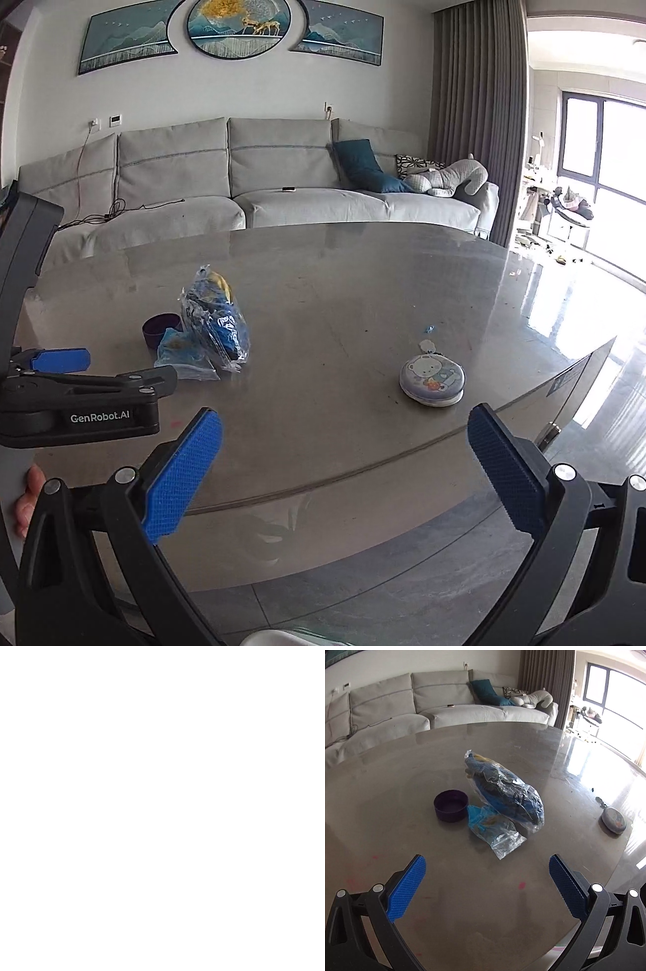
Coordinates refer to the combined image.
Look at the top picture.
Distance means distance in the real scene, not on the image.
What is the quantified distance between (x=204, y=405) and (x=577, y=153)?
14.627 ft

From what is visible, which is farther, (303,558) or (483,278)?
(483,278)

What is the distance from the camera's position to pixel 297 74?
1.690 meters

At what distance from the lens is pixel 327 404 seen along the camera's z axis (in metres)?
0.228

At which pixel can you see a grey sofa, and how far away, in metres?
[247, 199], 1.413 metres

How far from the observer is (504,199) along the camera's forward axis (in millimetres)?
1840

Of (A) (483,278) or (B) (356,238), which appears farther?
(B) (356,238)

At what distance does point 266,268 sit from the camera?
479mm

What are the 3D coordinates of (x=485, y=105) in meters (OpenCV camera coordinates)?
(1.234, -1.728, 1.678)

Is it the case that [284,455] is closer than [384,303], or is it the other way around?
[284,455]

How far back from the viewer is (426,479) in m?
0.236

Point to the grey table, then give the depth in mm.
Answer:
(346,298), 390 mm

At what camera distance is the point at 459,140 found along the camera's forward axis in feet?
6.657

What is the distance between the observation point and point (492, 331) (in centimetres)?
32.5

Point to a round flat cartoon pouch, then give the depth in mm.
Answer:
(432,383), 225 mm

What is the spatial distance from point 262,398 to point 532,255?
3.133 metres

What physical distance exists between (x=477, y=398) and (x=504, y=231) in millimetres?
2213

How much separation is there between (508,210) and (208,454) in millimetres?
2400

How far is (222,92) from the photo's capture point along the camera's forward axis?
1.568m

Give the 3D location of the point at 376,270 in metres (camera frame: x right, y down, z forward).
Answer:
(0.086, -0.085, 0.484)
